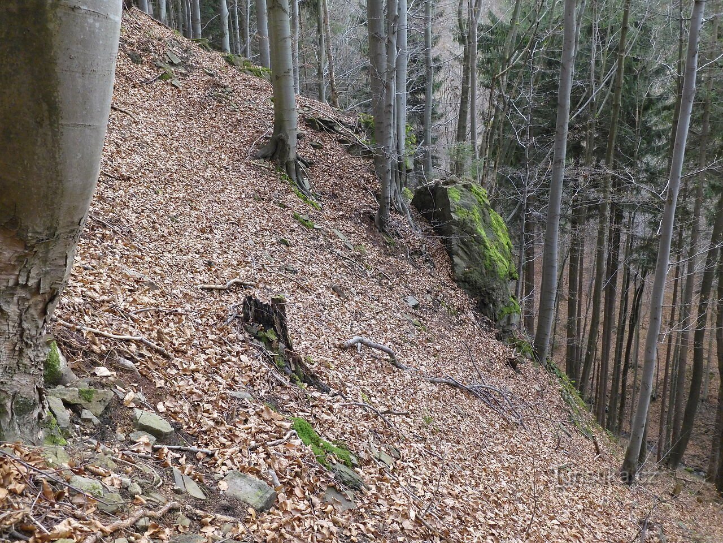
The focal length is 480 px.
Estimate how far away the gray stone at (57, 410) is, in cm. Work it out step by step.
Edge pixels: (49, 395), (67, 429)
Actual span ≈ 23.3 cm
Span in pixels = √((67 − 49)² + (429 − 395)²) = 38 px
Distance = focal length × actual span ÷ span in pixels = 480 × 23.3 ÷ 38 = 294.3 cm
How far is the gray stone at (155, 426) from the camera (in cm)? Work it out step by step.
Edge pixels: (133, 412), (174, 431)
Actual span ≈ 31.5 cm
Span in pixels = √((174 − 133)² + (431 − 412)²) = 45 px
Distance = focal length × actual span ÷ span in pixels = 480 × 31.5 ÷ 45 = 336.0 cm
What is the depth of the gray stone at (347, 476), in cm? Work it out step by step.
Edge pixels: (332, 467), (366, 488)
Actual span ≈ 35.8 cm
Span in pixels = √((366 − 332)² + (488 − 467)²) = 40 px
Distance = focal length × actual span ÷ span in pixels = 480 × 35.8 ÷ 40 = 429.6 cm
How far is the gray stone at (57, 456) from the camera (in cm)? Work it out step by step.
Edge pixels: (42, 453), (69, 458)
Actual span ≈ 14.8 cm
Span in pixels = √((69 − 42)² + (458 − 453)²) = 27 px
Distance = focal length × actual span ÷ span in pixels = 480 × 14.8 ÷ 27 = 263.1 cm
